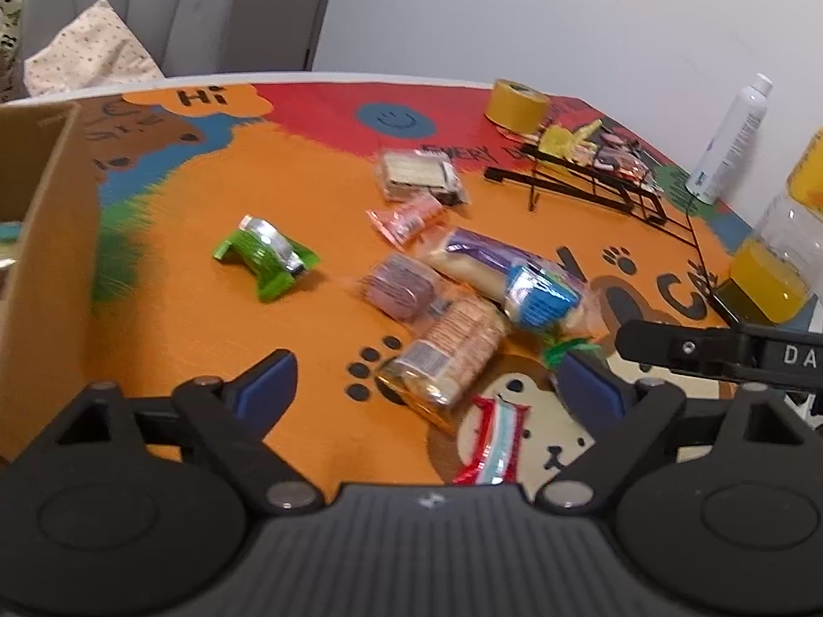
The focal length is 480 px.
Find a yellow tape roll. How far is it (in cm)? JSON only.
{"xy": [515, 105], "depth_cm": 60.1}
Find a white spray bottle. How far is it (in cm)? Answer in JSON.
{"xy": [731, 140], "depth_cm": 62.8}
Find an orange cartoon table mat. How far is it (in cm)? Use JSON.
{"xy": [321, 328], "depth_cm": 27.6}
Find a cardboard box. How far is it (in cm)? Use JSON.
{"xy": [41, 213], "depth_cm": 14.3}
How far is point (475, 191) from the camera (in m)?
0.461
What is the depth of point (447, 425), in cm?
24.1
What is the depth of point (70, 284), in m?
0.172
